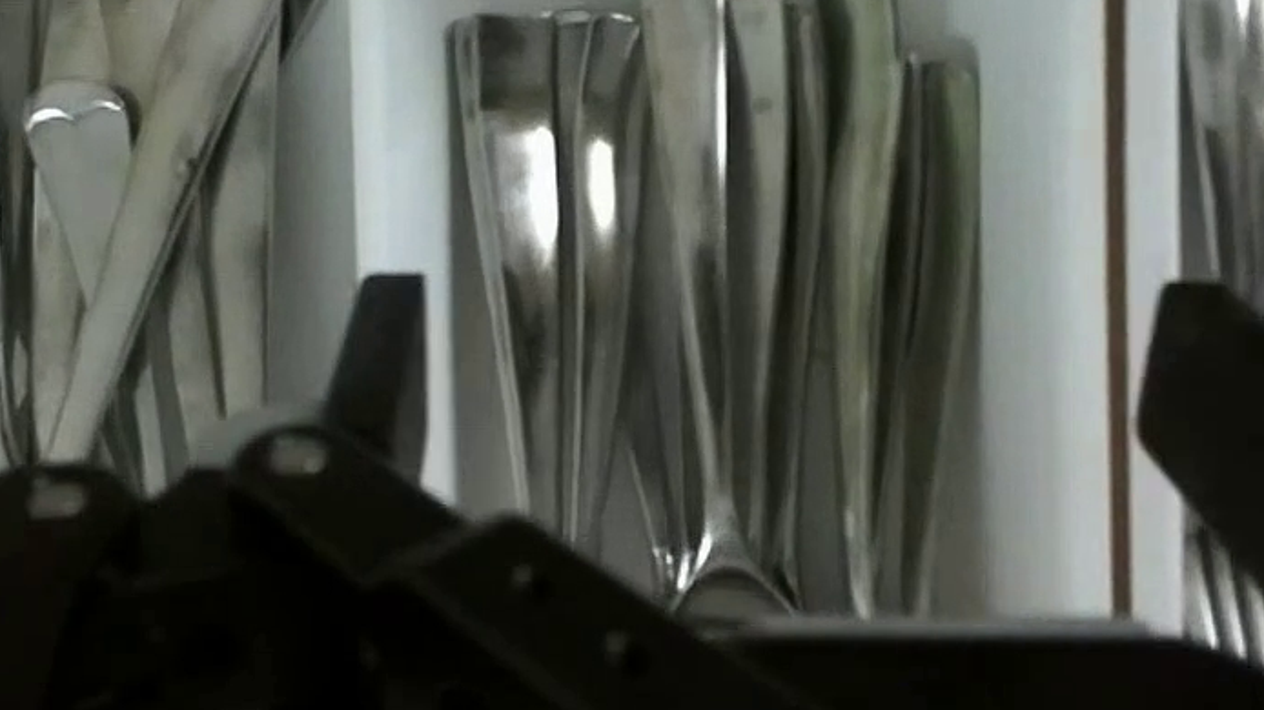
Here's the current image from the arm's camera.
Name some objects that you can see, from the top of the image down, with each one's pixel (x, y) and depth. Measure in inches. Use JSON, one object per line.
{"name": "silver metal spoon", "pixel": [503, 66], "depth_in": 10.3}
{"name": "silver metal spoon", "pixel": [600, 111], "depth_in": 10.3}
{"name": "silver metal spoon", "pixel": [800, 379], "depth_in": 10.1}
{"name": "silver metal spoon", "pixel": [924, 394], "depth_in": 10.0}

